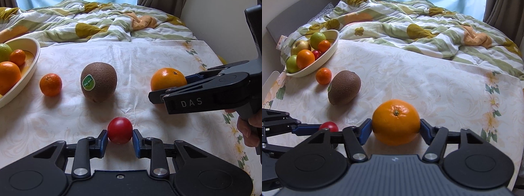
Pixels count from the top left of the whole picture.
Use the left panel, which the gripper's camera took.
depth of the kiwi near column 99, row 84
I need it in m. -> About 0.166 m.
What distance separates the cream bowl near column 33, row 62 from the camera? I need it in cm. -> About 17.7 cm.
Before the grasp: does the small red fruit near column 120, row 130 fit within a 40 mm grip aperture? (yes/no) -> Yes.
